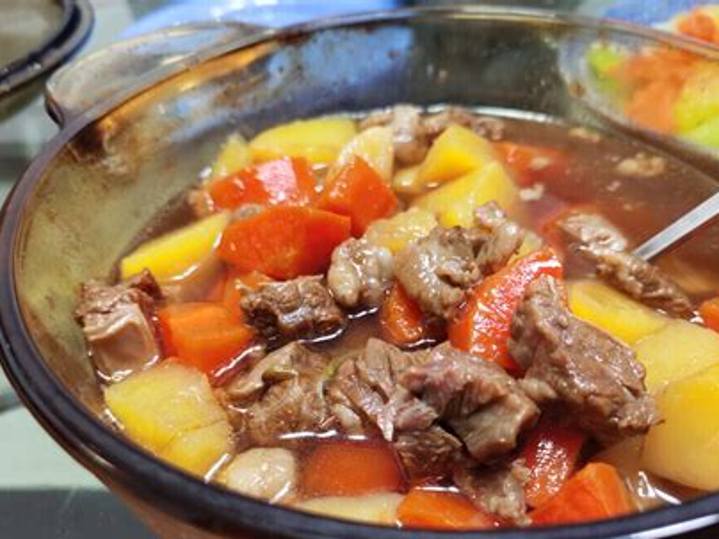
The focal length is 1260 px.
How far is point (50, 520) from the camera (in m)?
0.359
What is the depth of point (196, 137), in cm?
43.4
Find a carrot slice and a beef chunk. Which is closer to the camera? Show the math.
Carrot slice: pixel (283, 241), depth ≈ 37.7 cm
Beef chunk: pixel (579, 365), depth ≈ 30.7 cm
Comparison: 30.7 < 37.7
Closer: beef chunk
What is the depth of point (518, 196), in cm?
41.8
